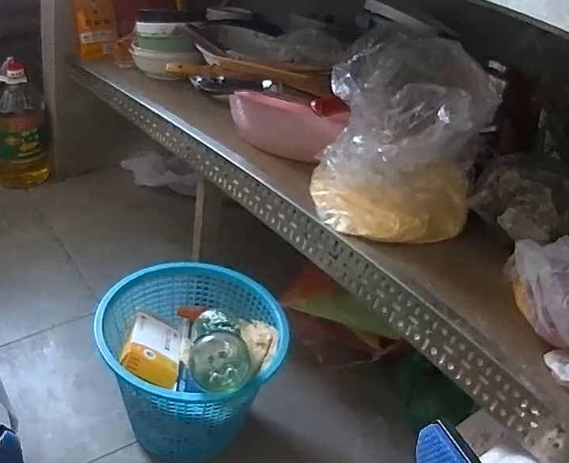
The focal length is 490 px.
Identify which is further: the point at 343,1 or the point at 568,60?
the point at 343,1

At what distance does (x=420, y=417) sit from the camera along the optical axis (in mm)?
736

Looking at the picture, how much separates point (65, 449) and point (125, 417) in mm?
109

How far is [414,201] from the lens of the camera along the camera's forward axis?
0.535 meters

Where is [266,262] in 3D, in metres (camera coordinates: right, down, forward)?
(-0.041, 0.070, 1.112)

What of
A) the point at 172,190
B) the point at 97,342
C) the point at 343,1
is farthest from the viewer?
the point at 172,190

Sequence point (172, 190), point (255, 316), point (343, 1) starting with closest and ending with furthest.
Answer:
1. point (255, 316)
2. point (343, 1)
3. point (172, 190)

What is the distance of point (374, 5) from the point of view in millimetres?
789

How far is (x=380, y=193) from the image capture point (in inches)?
20.68

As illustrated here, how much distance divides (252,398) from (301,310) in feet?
0.890

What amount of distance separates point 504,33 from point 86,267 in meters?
0.932

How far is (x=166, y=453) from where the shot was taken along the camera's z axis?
2.001ft

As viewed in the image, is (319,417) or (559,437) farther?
(319,417)

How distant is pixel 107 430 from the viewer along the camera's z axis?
2.116ft

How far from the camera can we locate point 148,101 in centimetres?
84.3

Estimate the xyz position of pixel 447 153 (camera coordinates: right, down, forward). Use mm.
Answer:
(172, -84, 485)

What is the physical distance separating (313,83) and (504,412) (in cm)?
53.7

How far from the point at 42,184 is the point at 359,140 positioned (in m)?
1.088

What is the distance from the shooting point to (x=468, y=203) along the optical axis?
0.590 meters

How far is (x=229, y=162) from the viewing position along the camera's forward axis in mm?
679

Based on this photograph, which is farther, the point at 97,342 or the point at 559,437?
the point at 97,342

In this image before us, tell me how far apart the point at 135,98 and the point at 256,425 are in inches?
24.24

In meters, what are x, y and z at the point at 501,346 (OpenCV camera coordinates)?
(0.211, 0.104, 0.423)
